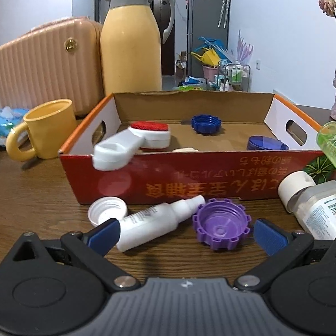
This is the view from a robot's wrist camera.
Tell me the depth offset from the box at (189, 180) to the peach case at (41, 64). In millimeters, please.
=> 167 millimeters
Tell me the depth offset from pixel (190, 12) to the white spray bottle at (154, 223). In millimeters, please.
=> -2059 millimeters
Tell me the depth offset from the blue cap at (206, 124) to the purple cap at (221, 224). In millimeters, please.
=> -184 millimeters
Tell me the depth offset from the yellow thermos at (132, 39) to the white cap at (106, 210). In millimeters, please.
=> -160 millimeters
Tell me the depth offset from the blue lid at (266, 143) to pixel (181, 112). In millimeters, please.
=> 112 millimeters
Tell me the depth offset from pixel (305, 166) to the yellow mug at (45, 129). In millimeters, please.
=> 98 millimeters
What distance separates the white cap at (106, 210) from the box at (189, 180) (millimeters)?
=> 89 millimeters
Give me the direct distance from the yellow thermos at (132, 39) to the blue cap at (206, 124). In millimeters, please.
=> 232 millimeters
